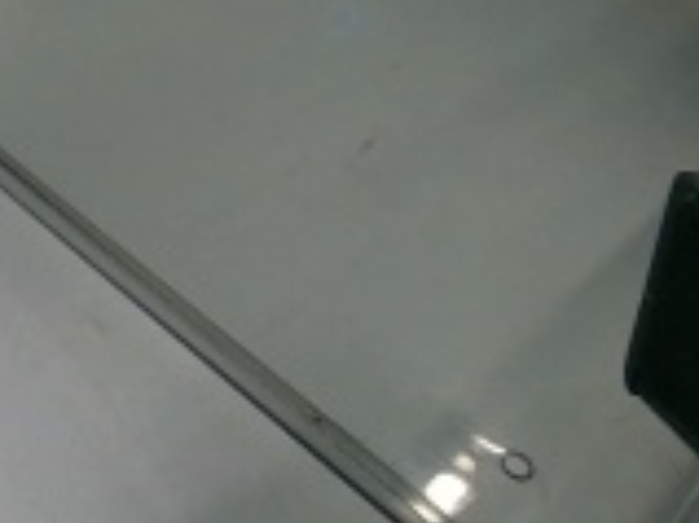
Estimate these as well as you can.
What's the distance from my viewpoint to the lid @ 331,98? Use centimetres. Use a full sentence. The range from the camera to the lid @ 331,98 is 16.2 centimetres.
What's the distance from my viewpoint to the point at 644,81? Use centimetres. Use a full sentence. The range from the camera to the point at 644,81 is 21.0 centimetres.
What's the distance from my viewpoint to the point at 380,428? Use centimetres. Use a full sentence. The range from the camera to the point at 380,428 is 13.2 centimetres.
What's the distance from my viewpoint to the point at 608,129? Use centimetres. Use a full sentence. The range from the camera to the point at 608,129 is 19.5 centimetres.
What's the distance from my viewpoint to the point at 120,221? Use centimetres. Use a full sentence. The range from the camera to the point at 120,221 is 12.7 centimetres.
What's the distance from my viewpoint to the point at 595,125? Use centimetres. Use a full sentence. The range from the camera to the point at 595,125 is 19.4 centimetres.
